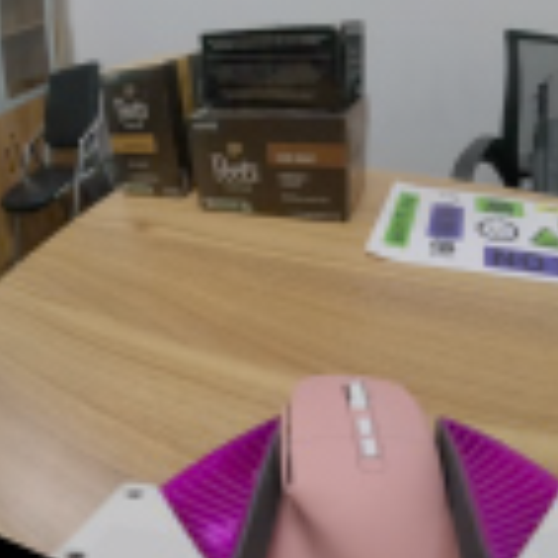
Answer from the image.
**Question:** Tell me the distance from the camera to pixel (x=145, y=501). No need to be exact.
**Answer:** Close to 94 mm.

**Question:** Tell me the distance from the camera to pixel (x=81, y=7). No need to be exact.
**Answer:** It's 1892 mm away.

**Question:** How far from the camera would you say pixel (x=51, y=41) is? No need to be exact.
**Answer:** Looks like 2008 mm.

**Question:** From the camera, how far is pixel (x=160, y=481)? No need to be exact.
**Answer:** That's 196 mm.

